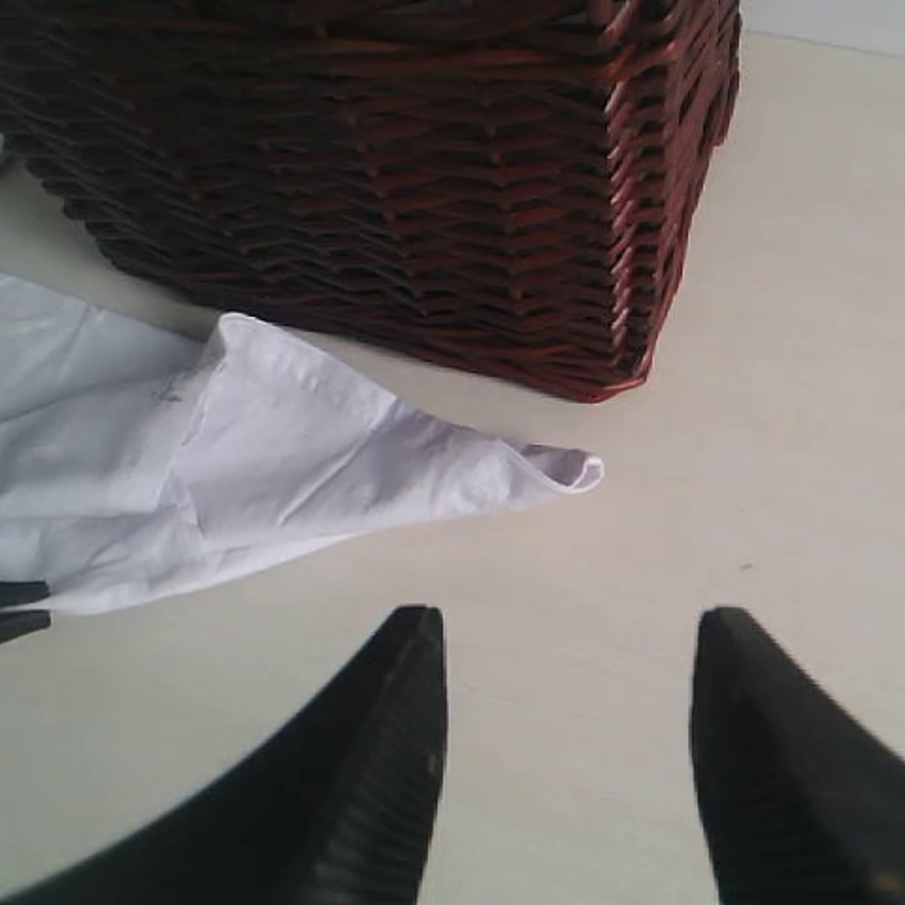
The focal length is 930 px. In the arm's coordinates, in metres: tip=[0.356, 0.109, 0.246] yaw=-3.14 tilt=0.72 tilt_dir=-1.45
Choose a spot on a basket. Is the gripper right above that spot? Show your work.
Basket: pixel (385, 170)
Spot straight below the gripper: (623, 735)
Error right in the image ≈ -0.075 m
Error up in the image ≈ 0.175 m
Image right, in the arm's axes = (cos(yaw), sin(yaw)) = (cos(-3.14), sin(-3.14)) = (-1.000, -0.002)
Image up, in the arm's axes = (-sin(yaw), cos(yaw)) = (0.002, -1.000)
Move = error right × image right + error up × image up = -0.075 × (-1.000, -0.002) + 0.175 × (0.002, -1.000) = (0.075, -0.175) m
Goal = tip + move = (0.356, 0.109) + (0.075, -0.175) = (0.431, -0.066) m
Length of the move = √(0.075² + (-0.175)²) = 0.190 m
Lined up (within 0.02 m)? 0.190 ≥ 0.02, so no
